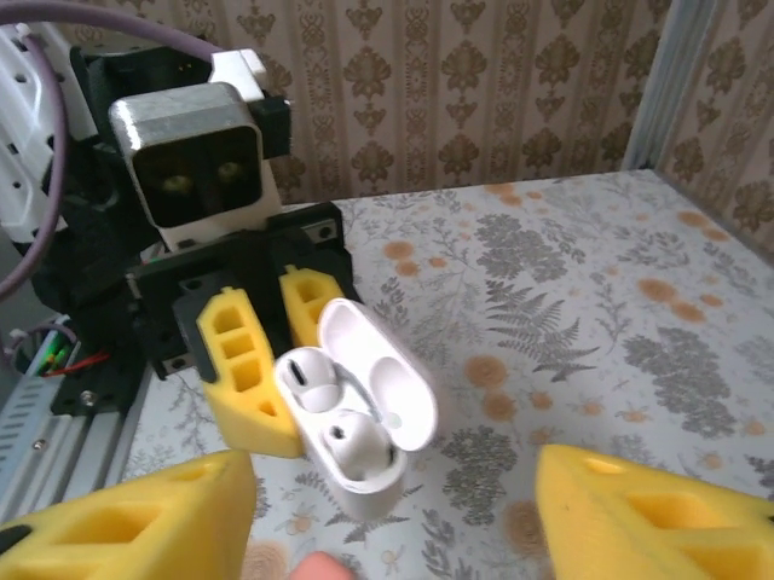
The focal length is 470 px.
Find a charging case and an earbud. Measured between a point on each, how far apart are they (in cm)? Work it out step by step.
Charging case: at (356, 338), depth: about 15.3 cm
Earbud: at (356, 440), depth: about 12.7 cm
Difference across the image: about 2.5 cm
Depth difference = 15.3 - 12.7 = 2.6 cm
Distance = sqrt(difference across the image^2 + depth difference^2) = sqrt(2.5^2 + 2.6^2) = 3.6 cm
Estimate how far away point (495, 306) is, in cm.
52.1
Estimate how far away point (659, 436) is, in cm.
39.2
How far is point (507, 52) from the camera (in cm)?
68.2
